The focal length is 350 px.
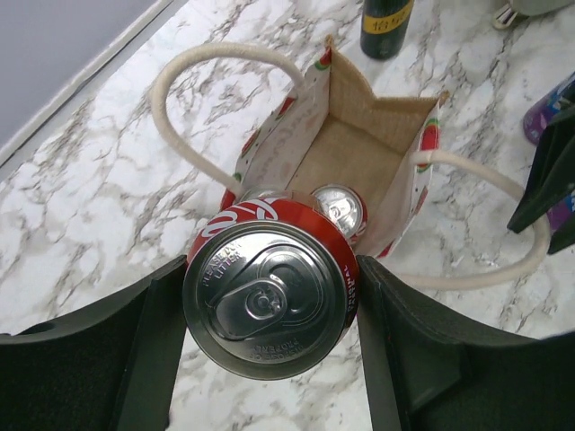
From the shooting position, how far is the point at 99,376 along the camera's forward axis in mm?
71

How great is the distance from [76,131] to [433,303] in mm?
560

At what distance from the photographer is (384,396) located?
9.8cm

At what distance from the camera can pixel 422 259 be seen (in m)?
0.424

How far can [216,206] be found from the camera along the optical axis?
0.462 metres

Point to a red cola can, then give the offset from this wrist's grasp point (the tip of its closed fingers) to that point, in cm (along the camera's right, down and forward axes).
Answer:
(269, 305), offset (0.1, 0.9, -3.7)

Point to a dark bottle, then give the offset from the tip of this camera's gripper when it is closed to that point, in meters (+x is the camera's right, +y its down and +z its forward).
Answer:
[385, 26], offset (0.116, -0.240, 0.249)

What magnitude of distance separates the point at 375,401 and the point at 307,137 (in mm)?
362

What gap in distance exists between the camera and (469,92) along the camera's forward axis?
1.479 feet

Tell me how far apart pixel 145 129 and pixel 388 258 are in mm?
373

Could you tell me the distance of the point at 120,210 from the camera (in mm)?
477

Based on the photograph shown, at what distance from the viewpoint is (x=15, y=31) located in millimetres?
435

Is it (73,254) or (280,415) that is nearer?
(280,415)

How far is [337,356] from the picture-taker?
0.417 metres

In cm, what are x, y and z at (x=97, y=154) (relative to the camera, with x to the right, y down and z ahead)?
(-27.4, -9.3, 49.5)

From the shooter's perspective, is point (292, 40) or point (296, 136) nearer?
point (296, 136)

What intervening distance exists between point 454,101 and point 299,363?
44.0 cm

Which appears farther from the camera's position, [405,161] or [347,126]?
[347,126]

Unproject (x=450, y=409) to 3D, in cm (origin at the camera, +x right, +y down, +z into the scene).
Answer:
(2.9, 3.5, 6.4)
